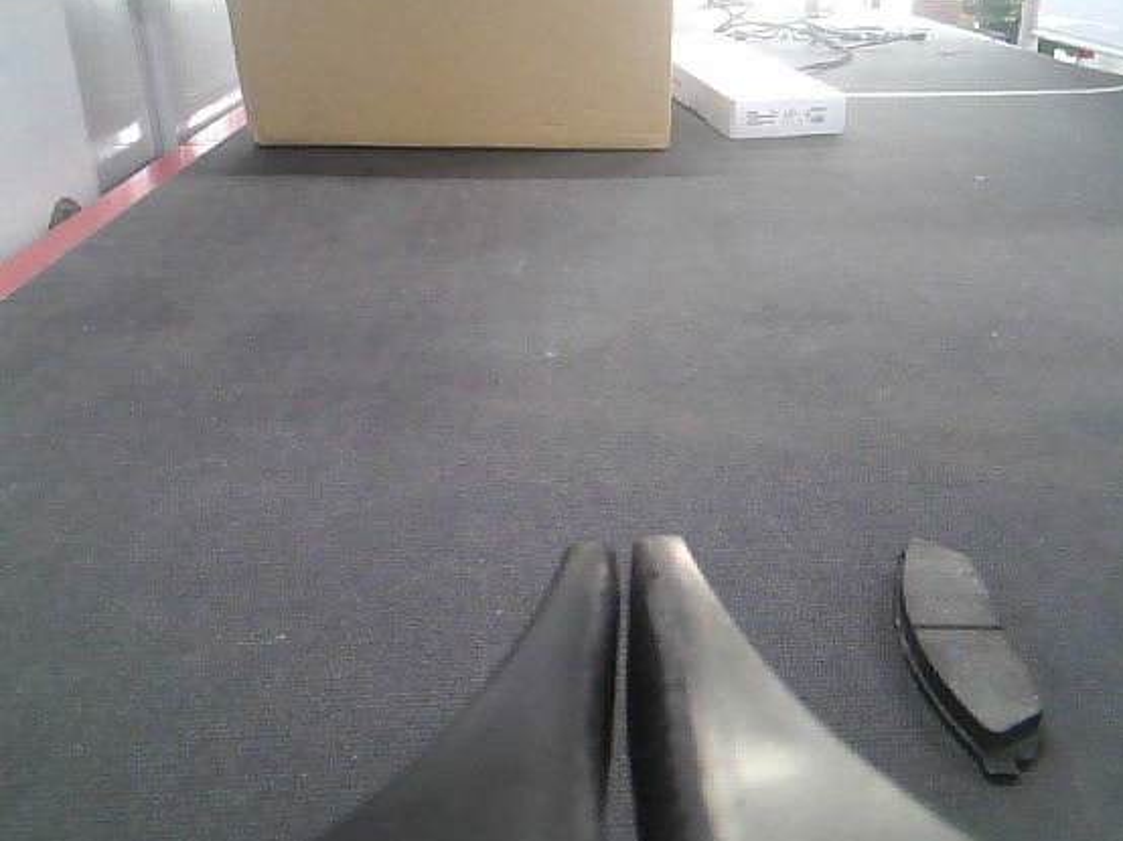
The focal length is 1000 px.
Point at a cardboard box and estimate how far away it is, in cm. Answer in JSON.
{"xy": [489, 31], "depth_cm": 105.5}
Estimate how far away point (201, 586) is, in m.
0.401
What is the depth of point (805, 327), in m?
0.644
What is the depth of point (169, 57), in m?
1.156
